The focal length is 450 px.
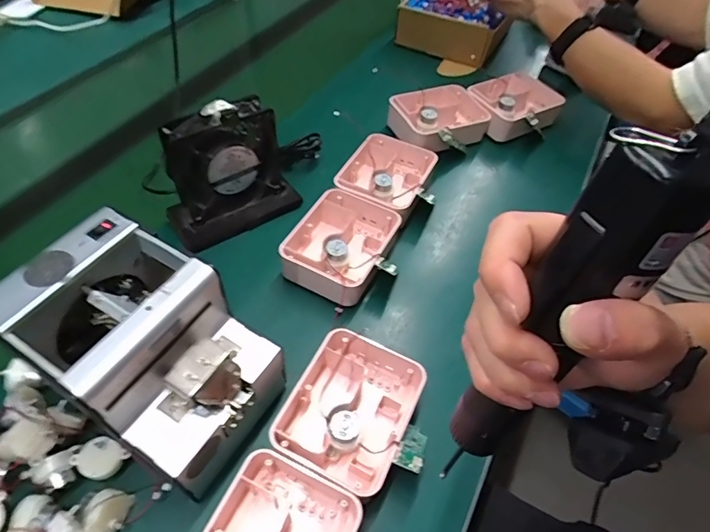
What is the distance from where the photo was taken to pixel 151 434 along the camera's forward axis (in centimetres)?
31.7

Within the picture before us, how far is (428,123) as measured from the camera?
26.20 inches

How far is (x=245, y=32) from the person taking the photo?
106.8 centimetres

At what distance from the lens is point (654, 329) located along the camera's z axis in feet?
0.535

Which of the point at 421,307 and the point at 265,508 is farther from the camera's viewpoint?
the point at 421,307

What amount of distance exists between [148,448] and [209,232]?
284 millimetres

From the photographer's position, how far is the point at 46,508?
32.9cm

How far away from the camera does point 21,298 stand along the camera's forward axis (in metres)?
0.304

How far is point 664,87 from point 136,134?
0.741 m

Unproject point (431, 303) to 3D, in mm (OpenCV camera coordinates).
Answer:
(85, 43, 505)

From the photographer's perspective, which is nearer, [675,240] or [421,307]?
[675,240]

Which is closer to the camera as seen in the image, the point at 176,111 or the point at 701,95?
the point at 701,95

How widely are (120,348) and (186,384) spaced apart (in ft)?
0.176

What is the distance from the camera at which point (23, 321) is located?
11.93 inches

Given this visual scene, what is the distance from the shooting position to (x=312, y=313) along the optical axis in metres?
0.499

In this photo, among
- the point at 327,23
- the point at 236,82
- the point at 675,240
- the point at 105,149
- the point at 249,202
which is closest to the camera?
the point at 675,240

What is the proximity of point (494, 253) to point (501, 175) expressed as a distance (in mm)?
509

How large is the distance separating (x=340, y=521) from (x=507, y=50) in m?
0.953

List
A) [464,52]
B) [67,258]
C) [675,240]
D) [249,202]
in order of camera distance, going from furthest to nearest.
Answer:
[464,52], [249,202], [67,258], [675,240]

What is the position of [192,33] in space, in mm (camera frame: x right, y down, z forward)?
(-387, -552, 1056)

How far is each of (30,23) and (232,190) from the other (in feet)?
2.446

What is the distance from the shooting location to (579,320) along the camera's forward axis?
0.164m

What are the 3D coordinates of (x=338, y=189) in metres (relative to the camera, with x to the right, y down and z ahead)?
(-0.020, -0.093, 0.544)
